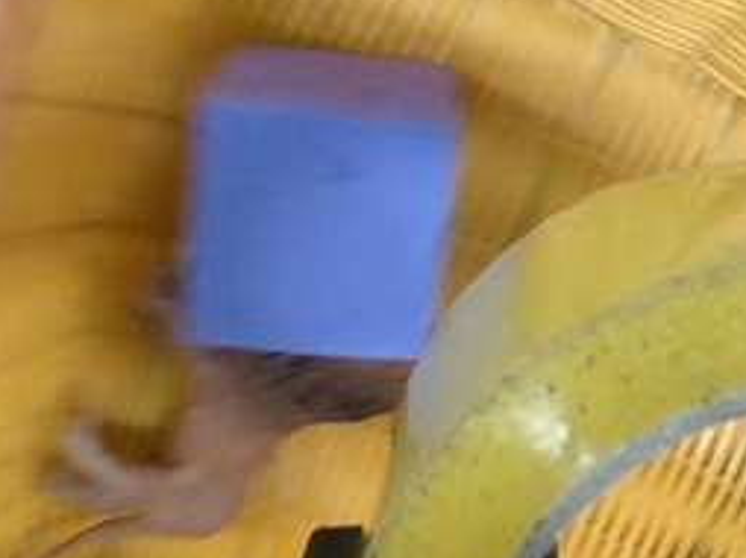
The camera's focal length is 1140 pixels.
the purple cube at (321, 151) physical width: 6 cm
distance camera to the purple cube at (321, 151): 26 cm
